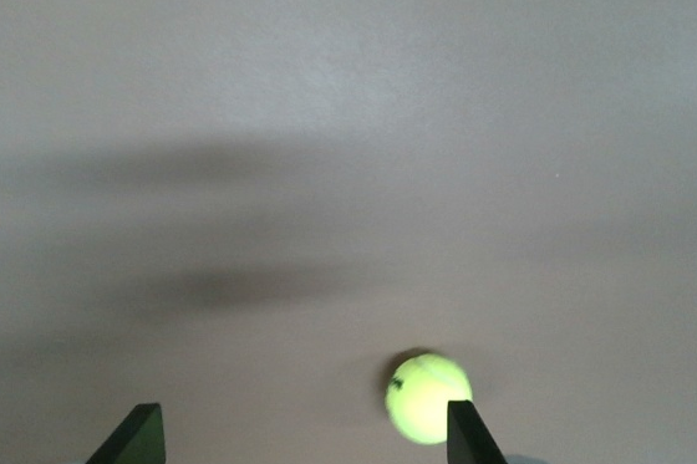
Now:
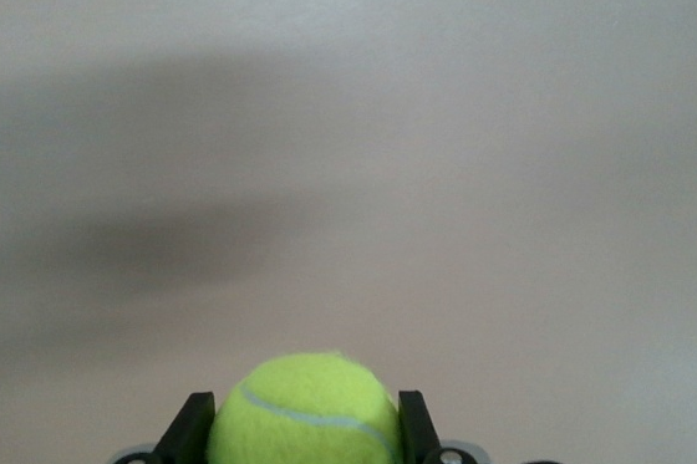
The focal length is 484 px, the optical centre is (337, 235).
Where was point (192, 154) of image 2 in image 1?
[109, 297]
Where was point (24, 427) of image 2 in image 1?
out of view
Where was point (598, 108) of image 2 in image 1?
[544, 258]
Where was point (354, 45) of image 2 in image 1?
[283, 193]
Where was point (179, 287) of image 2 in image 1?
[88, 437]
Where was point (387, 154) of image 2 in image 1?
[320, 302]
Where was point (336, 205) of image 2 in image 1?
[265, 353]
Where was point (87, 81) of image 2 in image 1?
[3, 221]
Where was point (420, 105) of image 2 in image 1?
[354, 252]
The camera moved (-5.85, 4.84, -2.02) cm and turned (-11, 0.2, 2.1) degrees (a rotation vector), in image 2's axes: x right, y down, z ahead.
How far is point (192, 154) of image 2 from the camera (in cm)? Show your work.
Same point in image 1: (109, 297)
Lens distortion: small
Corrected for the turn = (109, 297) rotated by (11, -0.2, -2.1) degrees = (109, 212)
Parallax in x = 109 - 192 = -83 px
Pixels from centre = 109 - 337 = -228 px
Depth = (focal length * move right - pixels from centre * move ahead) / parallax = (484 * (-5.85) - (-228) * (-2.02)) / (-83) = (-2831.4 - 460.56) / (-83) = -3291.96 / (-83) = 39.7 cm
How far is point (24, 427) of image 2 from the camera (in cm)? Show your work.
Same point in image 1: out of view, so can't triangulate
Depth ≈ 47.4 cm
